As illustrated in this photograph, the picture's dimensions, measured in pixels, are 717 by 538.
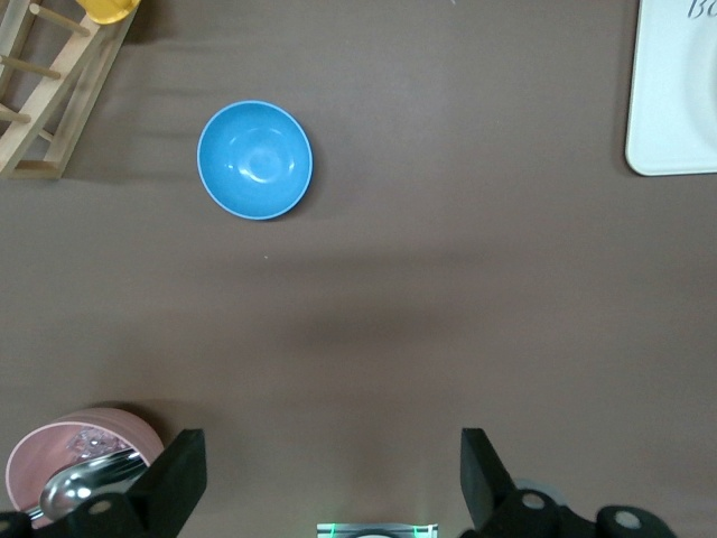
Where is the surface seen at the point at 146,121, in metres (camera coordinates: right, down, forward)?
(-0.271, -0.191, 0.541)

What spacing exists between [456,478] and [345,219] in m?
0.427

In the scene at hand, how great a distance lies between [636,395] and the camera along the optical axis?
0.626m

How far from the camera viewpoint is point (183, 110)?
21.16 inches

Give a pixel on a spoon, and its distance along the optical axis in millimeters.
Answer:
(77,487), 577 millimeters

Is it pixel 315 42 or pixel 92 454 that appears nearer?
pixel 315 42

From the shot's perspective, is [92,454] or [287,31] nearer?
[287,31]

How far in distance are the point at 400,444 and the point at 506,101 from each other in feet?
1.629

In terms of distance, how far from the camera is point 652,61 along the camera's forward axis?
52.0cm

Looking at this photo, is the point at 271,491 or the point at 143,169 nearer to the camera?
the point at 143,169

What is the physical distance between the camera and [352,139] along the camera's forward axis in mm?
545

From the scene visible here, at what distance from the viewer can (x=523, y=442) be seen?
0.645m

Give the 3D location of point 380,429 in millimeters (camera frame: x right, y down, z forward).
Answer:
(27, 231, 641)

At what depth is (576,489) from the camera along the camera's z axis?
66.4cm

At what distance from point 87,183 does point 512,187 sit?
0.550 meters

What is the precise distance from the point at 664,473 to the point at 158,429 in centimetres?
77.0

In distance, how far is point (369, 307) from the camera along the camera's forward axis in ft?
1.958

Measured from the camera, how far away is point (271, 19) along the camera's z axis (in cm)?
51.3
